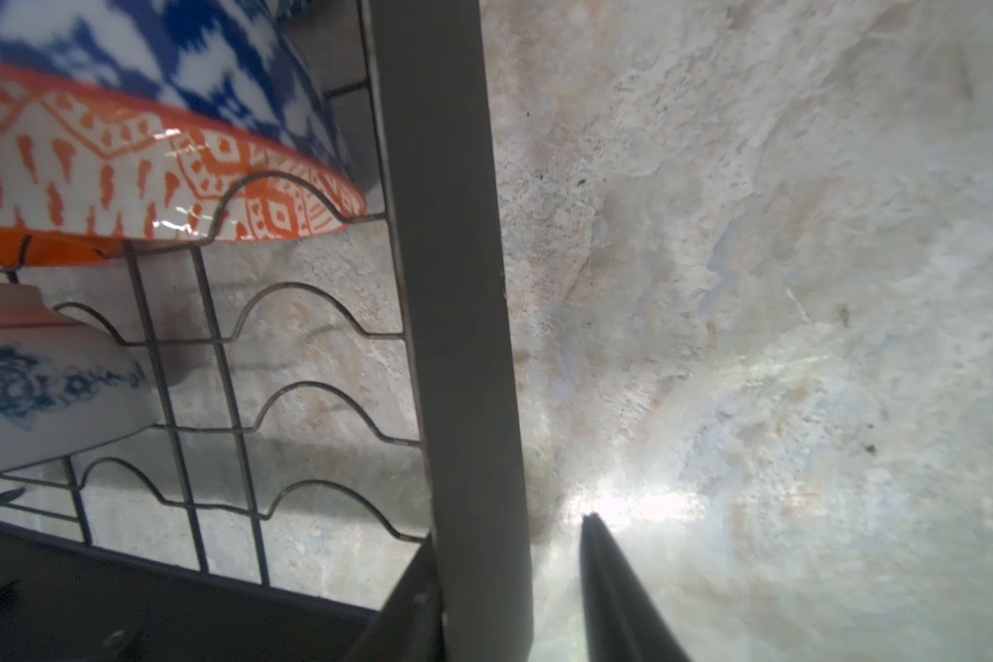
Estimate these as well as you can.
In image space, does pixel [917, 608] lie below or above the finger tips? below
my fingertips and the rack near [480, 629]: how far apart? 1.9cm
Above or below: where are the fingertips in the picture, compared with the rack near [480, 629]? above
